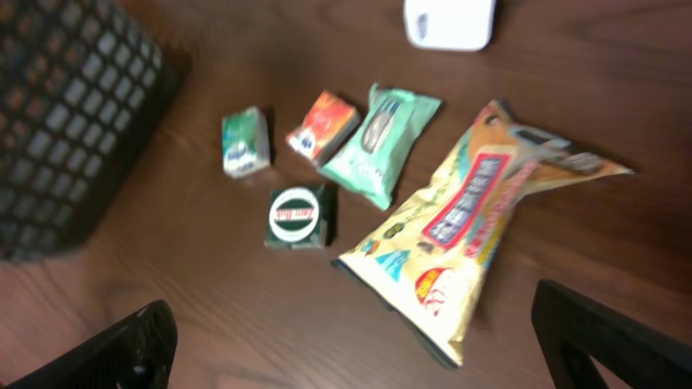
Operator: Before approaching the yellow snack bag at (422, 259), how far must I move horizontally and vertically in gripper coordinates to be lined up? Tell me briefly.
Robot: You'd move 5.9 cm to the right and 8.4 cm down.
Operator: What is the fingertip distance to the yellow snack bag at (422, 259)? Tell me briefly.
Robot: Something like 17.9 cm.
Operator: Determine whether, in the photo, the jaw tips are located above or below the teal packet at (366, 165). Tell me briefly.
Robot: In the photo, the jaw tips are below the teal packet at (366, 165).
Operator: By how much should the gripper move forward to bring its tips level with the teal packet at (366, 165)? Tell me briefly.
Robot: About 24.8 cm along the axis.
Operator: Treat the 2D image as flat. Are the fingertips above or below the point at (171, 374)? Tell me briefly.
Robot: The fingertips appear above the point at (171, 374) in the 2D image.
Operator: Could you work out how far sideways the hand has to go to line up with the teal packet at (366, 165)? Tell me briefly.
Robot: Estimate: 2.1 cm to the right.
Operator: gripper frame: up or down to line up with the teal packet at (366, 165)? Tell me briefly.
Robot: Move the gripper down.
